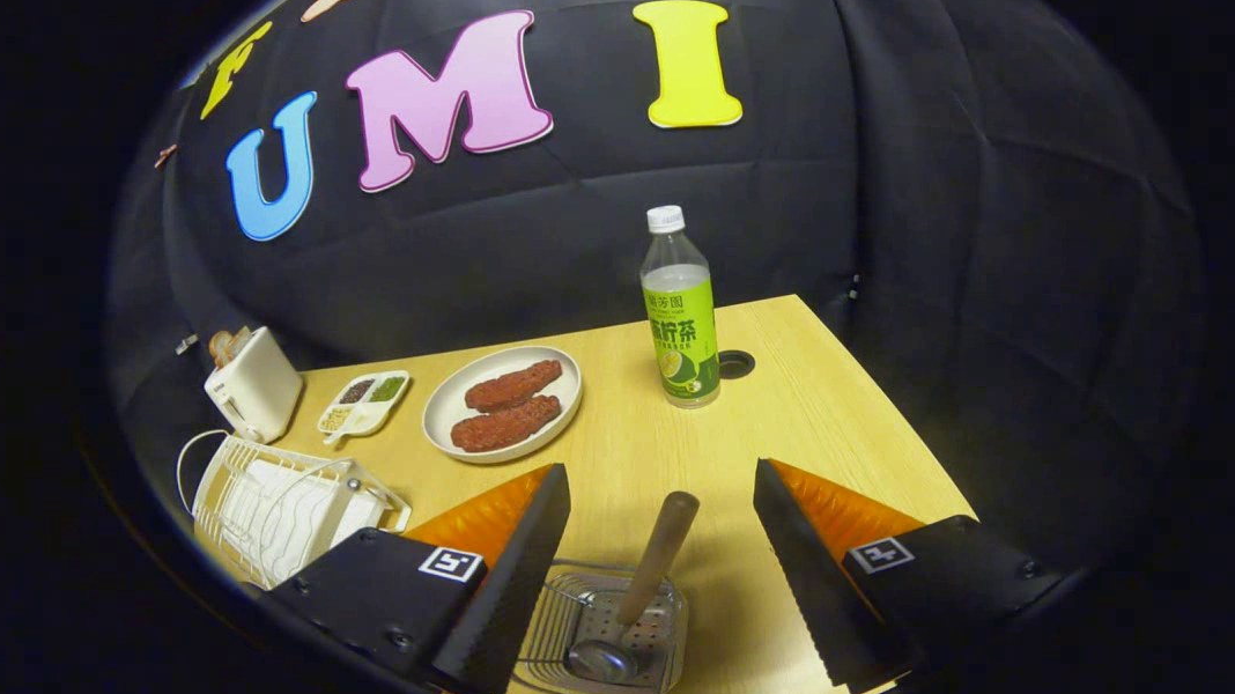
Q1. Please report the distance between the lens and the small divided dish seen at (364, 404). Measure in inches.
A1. It's roughly 16.2 inches from the lens.

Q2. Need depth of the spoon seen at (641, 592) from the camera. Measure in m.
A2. It's roughly 0.125 meters from the lens.

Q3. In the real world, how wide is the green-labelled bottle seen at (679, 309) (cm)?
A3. About 5.8 centimeters.

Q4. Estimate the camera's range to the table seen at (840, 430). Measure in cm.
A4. Somewhere near 29.7 centimeters.

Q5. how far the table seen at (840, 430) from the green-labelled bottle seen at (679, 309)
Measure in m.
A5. The distance is about 0.190 meters.

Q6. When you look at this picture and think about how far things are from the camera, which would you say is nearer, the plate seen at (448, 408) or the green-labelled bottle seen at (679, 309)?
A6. The green-labelled bottle is closer.

